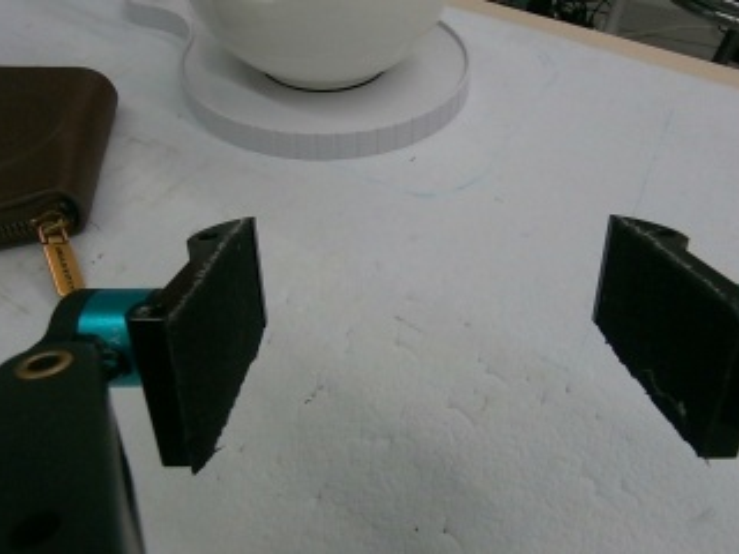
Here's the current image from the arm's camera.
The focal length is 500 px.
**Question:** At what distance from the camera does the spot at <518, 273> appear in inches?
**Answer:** 8.0 inches

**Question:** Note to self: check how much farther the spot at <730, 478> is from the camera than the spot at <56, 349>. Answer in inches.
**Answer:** 3.0 inches

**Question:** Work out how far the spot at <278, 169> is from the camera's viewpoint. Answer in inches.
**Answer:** 9.7 inches

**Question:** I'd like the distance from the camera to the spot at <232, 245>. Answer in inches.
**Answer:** 4.0 inches

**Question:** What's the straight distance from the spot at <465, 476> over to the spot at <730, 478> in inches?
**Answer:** 3.2 inches

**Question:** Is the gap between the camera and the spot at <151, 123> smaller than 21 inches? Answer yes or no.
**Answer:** Yes

